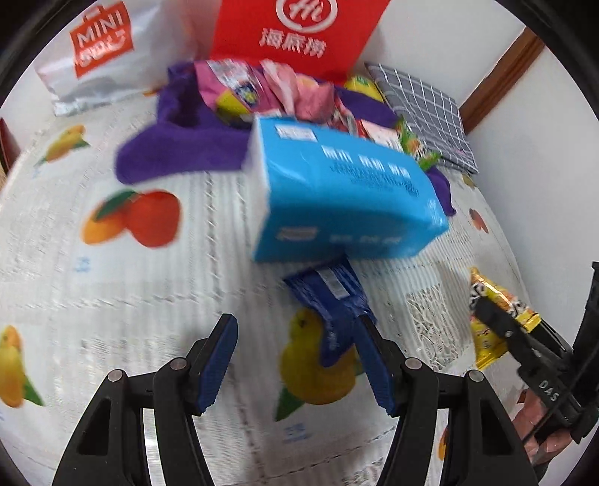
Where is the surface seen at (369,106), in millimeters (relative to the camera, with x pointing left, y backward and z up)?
(-128, -316, 263)

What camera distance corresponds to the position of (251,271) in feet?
0.482

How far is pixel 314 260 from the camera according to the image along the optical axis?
0.160 m

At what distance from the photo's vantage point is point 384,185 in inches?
5.43

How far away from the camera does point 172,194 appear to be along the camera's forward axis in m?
0.153

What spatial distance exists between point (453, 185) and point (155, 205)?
459mm

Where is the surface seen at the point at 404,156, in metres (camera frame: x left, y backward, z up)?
(-0.098, -0.176, 0.093)

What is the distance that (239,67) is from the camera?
0.478 ft

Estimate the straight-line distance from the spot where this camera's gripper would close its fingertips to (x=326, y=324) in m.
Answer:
0.019

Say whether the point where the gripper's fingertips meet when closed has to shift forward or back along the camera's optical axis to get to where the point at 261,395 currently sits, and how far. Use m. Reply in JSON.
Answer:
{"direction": "back", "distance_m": 0.019}

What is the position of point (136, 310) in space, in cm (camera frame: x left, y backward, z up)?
(9.4, -11.1, -3.0)

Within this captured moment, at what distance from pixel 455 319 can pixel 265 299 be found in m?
0.188

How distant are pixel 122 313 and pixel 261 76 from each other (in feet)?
0.680

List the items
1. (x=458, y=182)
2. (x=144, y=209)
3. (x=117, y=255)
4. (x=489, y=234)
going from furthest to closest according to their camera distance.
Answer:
(x=458, y=182)
(x=489, y=234)
(x=144, y=209)
(x=117, y=255)

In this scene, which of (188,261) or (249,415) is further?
(188,261)

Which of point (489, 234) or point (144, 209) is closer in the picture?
point (144, 209)

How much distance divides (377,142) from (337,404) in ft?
0.845

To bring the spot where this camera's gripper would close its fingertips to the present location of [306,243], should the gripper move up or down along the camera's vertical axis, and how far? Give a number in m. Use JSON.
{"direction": "up", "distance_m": 0.044}

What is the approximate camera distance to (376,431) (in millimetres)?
116

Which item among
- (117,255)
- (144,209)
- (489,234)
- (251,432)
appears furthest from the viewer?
(489,234)

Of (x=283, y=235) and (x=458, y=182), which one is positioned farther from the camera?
(x=458, y=182)

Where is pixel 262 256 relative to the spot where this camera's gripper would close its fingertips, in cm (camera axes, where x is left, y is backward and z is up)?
(2.0, -1.2, 3.7)

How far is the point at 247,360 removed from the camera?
120mm

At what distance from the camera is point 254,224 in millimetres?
139

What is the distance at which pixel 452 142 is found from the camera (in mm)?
400

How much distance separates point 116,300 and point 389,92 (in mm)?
484

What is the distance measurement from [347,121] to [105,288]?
0.790ft
